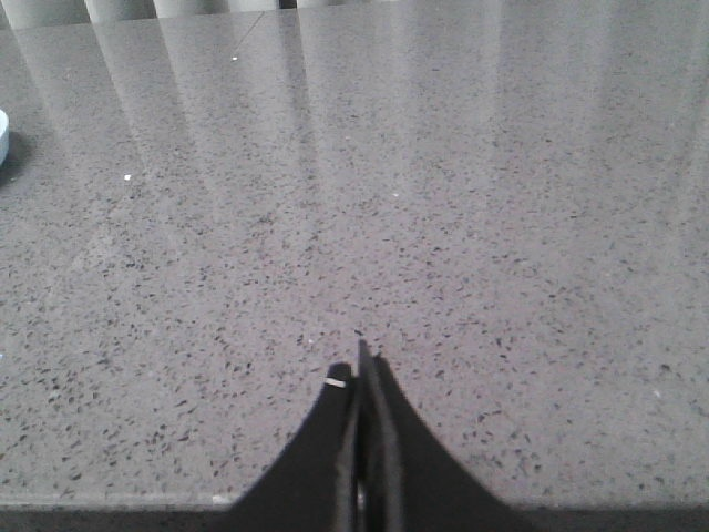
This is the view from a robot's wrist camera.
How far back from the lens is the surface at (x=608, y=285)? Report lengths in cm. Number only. 20.9
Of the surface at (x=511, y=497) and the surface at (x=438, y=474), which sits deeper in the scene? surface at (x=511, y=497)
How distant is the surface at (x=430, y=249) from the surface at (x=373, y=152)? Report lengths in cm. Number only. 10.5
